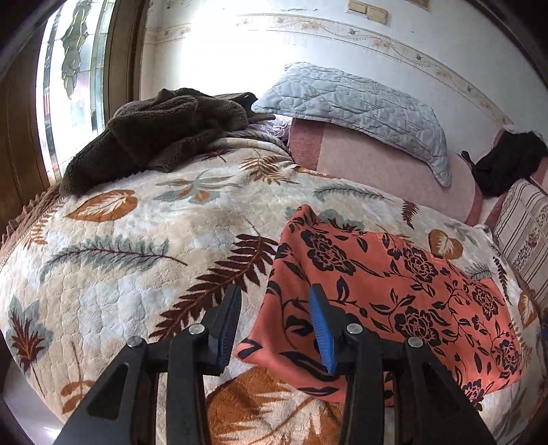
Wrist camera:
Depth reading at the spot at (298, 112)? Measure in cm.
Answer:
48.8 centimetres
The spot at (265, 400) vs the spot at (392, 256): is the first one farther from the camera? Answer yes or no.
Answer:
No
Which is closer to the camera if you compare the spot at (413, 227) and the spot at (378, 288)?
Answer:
The spot at (378, 288)
